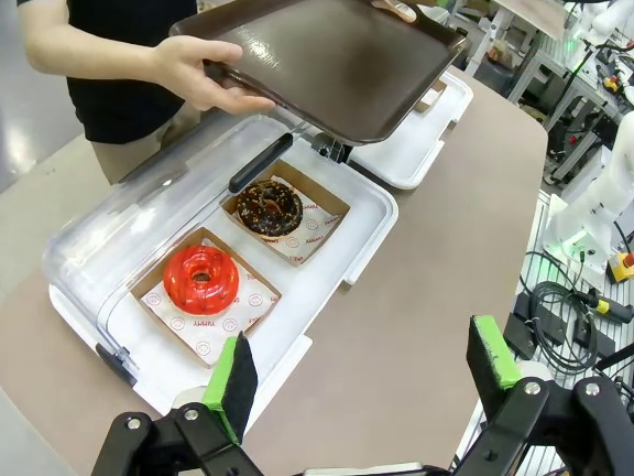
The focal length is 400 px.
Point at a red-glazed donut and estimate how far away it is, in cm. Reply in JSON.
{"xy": [200, 277], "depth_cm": 49.7}
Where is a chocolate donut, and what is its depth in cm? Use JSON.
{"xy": [270, 208], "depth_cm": 59.5}
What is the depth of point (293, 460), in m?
0.418
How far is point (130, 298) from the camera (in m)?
0.451
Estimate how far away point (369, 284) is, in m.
0.619
